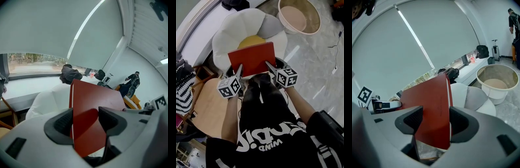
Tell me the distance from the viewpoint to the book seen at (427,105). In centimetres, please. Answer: Roughly 12 centimetres.
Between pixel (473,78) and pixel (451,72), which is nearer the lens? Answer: Pixel (451,72).
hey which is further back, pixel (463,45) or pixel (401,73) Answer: Pixel (463,45).
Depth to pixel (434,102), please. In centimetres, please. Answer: Roughly 11 centimetres.
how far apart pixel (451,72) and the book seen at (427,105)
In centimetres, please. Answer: Roughly 80 centimetres.
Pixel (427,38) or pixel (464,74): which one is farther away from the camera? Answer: Pixel (464,74).
